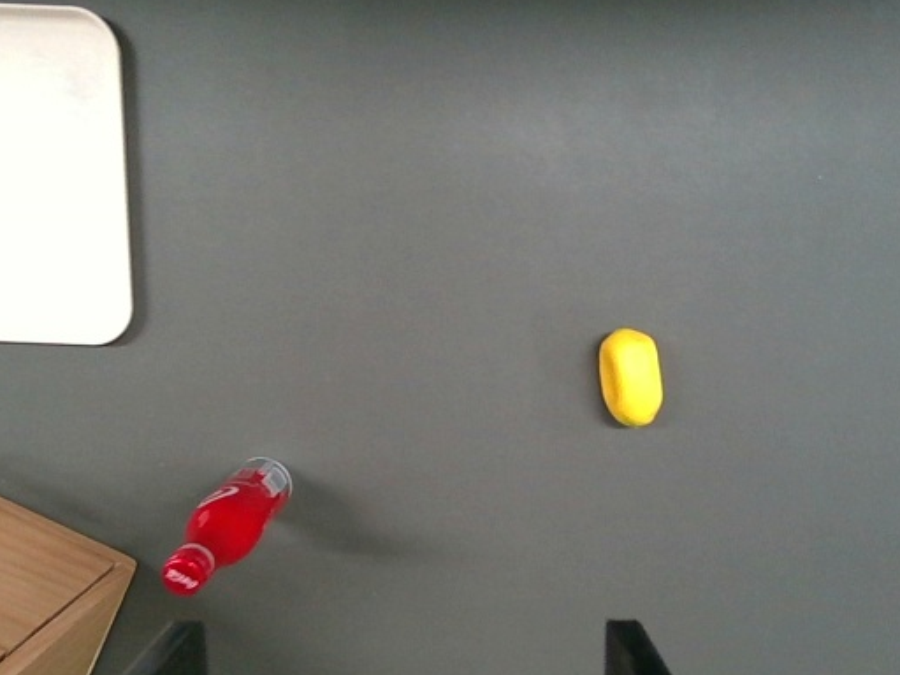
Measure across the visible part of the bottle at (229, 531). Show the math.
Real size ≈ 5.3 cm
Endpoints: (200, 502), (250, 552)
Size in the image = sqrt((250 - 200)^2 + (552 - 502)^2) = 71 px
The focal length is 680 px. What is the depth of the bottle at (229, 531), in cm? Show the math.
Distance from the camera = focal length * real size / size in the image = 680 * 5.3 / 71 = 50.8 cm
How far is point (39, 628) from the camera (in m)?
0.50
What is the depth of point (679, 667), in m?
0.64
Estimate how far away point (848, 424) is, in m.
0.59
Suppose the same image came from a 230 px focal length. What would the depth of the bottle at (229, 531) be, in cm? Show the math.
Distance from the camera = focal length * real size / size in the image = 230 * 5.3 / 71 = 17.2 cm
